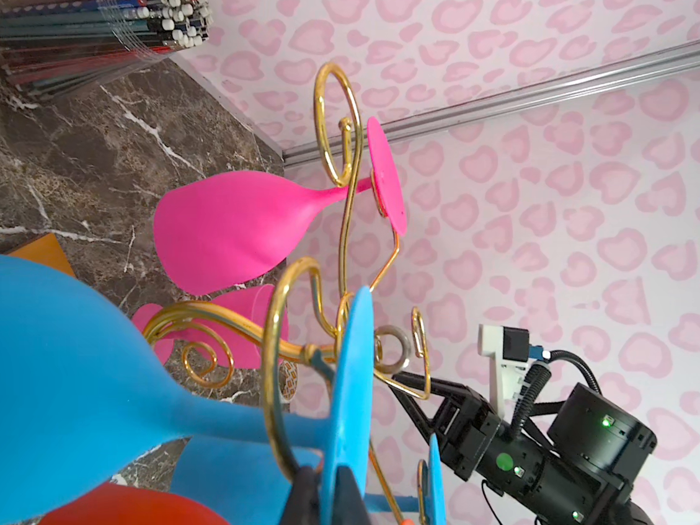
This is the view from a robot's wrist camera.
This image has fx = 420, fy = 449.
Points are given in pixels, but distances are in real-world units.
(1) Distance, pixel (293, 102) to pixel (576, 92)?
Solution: 53.1 cm
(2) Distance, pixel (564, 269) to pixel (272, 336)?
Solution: 80.1 cm
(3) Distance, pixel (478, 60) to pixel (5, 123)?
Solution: 68.8 cm
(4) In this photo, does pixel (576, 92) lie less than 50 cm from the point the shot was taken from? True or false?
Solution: false
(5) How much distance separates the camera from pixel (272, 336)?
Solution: 9.4 cm
